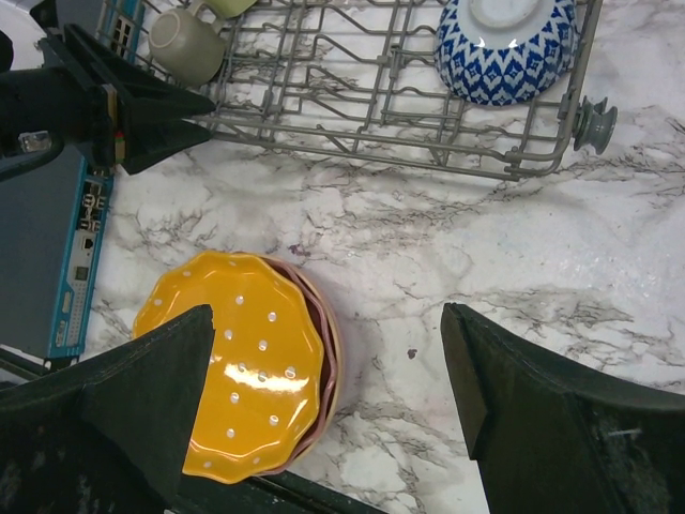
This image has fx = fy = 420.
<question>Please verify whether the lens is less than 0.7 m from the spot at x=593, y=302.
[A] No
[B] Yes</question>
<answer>[B] Yes</answer>
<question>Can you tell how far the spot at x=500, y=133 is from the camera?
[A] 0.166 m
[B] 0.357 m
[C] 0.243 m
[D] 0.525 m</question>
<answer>[B] 0.357 m</answer>
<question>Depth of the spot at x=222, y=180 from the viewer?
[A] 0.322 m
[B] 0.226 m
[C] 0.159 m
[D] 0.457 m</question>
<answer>[D] 0.457 m</answer>
